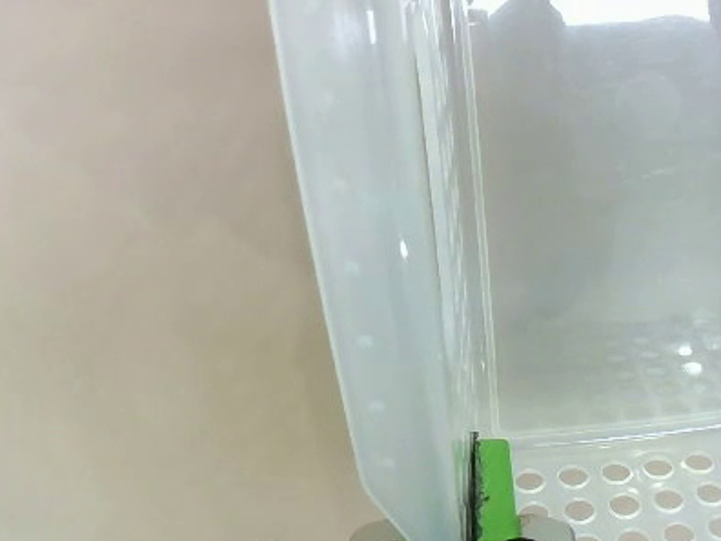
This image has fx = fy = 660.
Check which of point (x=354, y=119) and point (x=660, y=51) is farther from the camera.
Point (x=660, y=51) is further.
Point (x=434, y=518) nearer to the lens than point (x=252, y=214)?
yes
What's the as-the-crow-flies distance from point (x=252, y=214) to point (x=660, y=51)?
11.5 cm
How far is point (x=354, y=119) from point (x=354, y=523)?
approx 17.0 cm
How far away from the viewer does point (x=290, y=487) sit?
The depth is 21.2 cm.
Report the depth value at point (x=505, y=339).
Depth: 18.9 cm.
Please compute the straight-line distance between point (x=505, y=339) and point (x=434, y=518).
My estimate is 9.6 cm.
